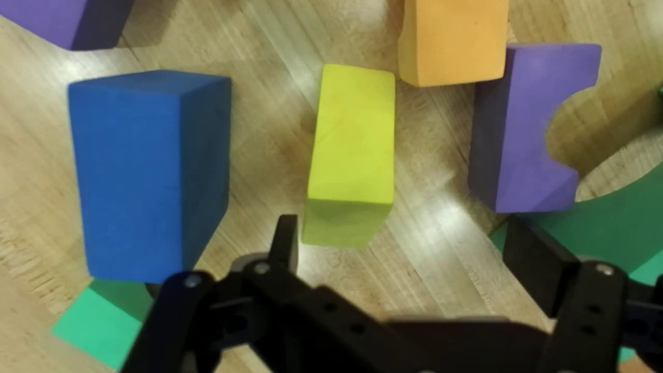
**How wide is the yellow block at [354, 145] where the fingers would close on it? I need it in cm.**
Around 3.7 centimeters across.

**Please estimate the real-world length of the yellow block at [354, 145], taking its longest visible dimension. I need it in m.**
close to 0.098 meters

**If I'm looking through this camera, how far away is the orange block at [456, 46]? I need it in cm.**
Looks like 15.7 centimeters.

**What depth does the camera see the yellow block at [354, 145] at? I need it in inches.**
About 6.9 inches from the camera.

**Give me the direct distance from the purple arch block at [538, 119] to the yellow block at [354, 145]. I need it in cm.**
That's roughly 8.2 centimeters.

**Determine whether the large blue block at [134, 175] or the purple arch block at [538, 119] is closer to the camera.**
The large blue block, by the look of it.

